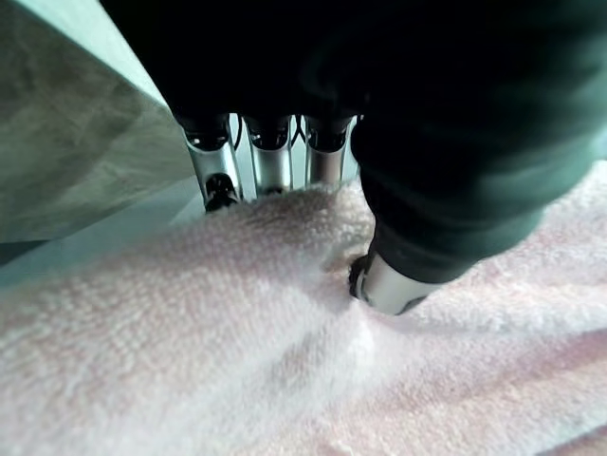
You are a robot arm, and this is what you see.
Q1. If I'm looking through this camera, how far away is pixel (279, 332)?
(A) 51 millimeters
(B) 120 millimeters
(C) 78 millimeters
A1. B

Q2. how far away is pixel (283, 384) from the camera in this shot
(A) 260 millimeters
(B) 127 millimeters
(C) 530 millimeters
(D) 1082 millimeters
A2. B

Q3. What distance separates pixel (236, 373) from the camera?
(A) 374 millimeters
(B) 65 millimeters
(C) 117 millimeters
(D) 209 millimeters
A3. C

